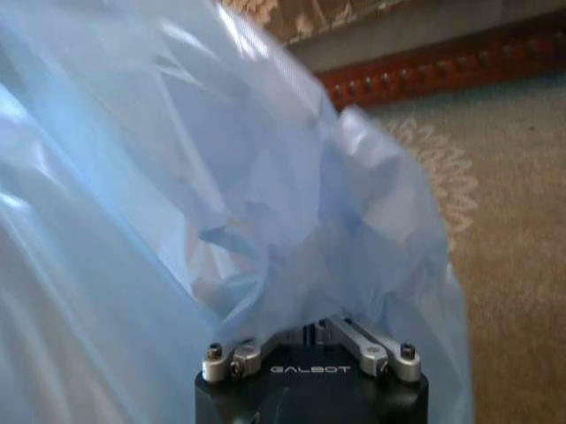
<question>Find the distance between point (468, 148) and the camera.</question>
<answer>0.637 metres</answer>
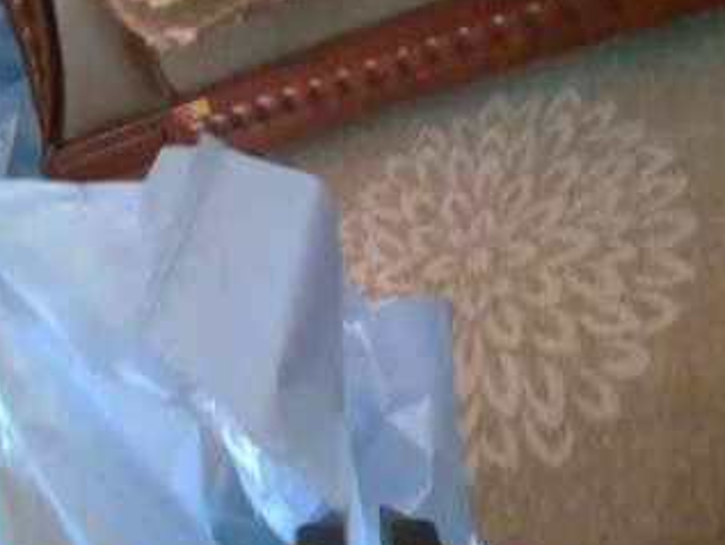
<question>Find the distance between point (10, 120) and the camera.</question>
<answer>1.241 metres</answer>
